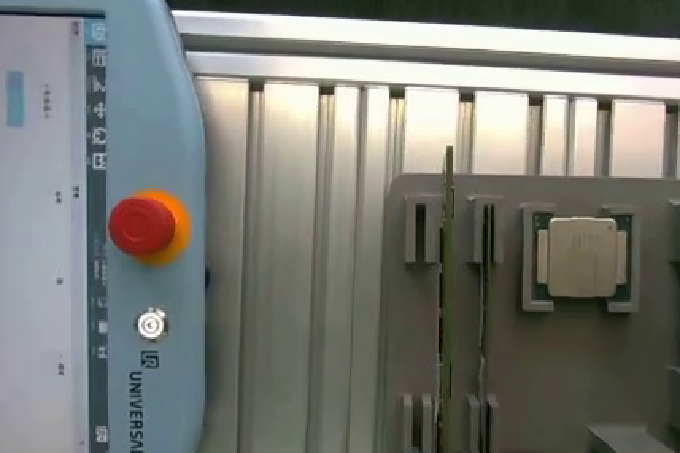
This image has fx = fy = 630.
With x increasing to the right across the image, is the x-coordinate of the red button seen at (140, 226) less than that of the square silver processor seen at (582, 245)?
yes
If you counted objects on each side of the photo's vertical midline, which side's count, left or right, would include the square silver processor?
right
